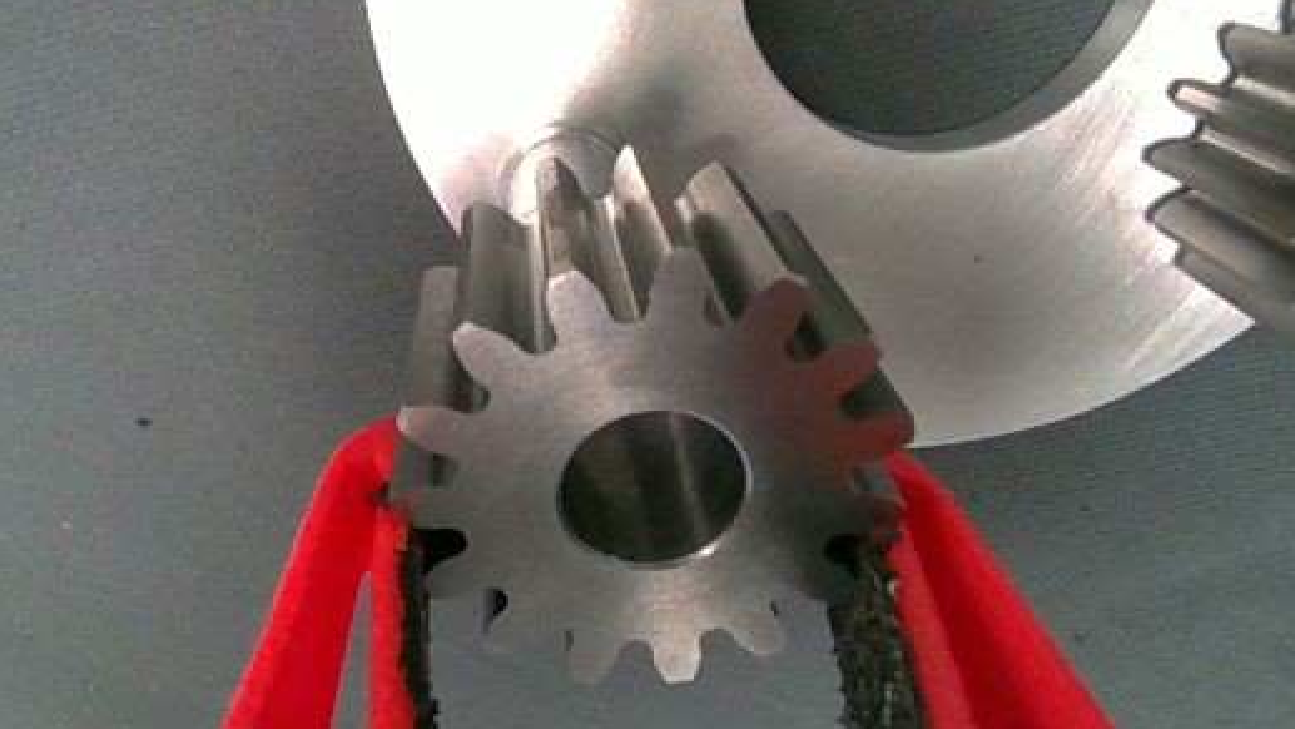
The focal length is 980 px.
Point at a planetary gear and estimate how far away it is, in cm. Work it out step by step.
Position in the image: (655, 474)
Edge pixels: (614, 660), (700, 174)
Size in pixels = sqrt((700 - 614)^2 + (660 - 174)^2) = 494 px
True size: about 4.4 cm
Depth = focal length * true size / size in pixels = 980 * 4.4 / 494 = 8.7 cm
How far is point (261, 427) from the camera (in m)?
0.142
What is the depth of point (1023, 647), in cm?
6.7
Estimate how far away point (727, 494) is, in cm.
7.9
